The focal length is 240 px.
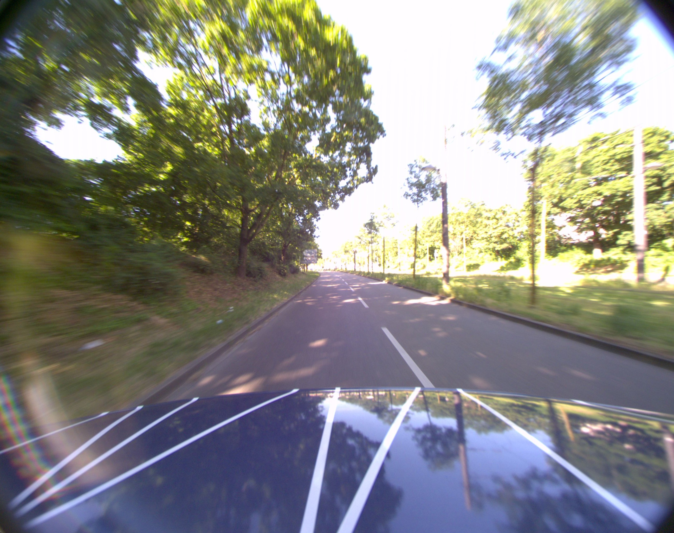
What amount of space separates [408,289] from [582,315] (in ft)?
30.0

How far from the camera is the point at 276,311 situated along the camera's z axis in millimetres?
8566

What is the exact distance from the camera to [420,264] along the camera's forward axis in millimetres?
66526

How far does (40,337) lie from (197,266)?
6.28m

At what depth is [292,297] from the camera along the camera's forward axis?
1233cm

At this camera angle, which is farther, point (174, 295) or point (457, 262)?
point (457, 262)

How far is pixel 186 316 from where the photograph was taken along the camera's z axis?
5.87m

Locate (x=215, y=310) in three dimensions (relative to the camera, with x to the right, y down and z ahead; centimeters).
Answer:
(-366, 122, 702)

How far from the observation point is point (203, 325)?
5767mm

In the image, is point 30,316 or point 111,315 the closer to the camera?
point 30,316

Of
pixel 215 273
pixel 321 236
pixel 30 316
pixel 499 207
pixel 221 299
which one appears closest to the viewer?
pixel 30 316

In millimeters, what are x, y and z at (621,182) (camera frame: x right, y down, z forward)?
(22848, -6992, 19075)

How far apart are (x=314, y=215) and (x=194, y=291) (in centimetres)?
1384

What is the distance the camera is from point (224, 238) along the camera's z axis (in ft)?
56.8

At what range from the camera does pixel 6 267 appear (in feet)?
13.6

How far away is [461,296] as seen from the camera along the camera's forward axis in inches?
362

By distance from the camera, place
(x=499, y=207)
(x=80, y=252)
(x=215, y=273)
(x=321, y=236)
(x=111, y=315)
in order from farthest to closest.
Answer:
(x=499, y=207) → (x=321, y=236) → (x=215, y=273) → (x=80, y=252) → (x=111, y=315)

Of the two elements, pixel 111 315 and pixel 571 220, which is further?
pixel 571 220

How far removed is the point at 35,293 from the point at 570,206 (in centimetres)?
3171

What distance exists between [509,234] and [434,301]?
31.3m

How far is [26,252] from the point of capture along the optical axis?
485cm

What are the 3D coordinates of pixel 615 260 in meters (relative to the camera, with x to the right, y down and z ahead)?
(25.62, -0.77, 21.89)

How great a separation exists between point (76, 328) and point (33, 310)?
24.7 inches
